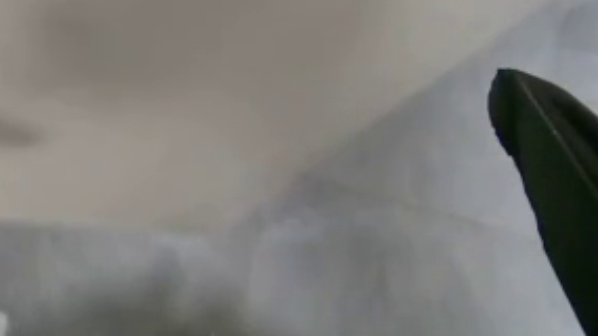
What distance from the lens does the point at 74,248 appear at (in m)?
0.77

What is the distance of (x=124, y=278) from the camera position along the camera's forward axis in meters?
0.76

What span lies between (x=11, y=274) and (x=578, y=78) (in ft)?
2.12

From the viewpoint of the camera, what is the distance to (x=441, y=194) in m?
0.72

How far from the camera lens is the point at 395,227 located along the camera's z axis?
0.72m

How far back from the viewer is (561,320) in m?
0.69

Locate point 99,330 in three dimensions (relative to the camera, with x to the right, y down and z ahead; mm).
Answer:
(-222, 181, 753)

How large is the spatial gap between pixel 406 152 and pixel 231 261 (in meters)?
0.21

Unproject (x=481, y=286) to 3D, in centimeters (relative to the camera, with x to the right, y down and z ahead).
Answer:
(16.9, 11.1, 70.5)

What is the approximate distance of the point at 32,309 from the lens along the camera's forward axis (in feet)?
2.52

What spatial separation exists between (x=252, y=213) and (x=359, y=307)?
144mm

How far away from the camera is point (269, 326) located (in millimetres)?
727

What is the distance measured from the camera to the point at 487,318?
2.299ft

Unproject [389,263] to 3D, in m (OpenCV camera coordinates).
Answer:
(0.085, 0.094, 0.720)

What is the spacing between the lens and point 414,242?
0.72m
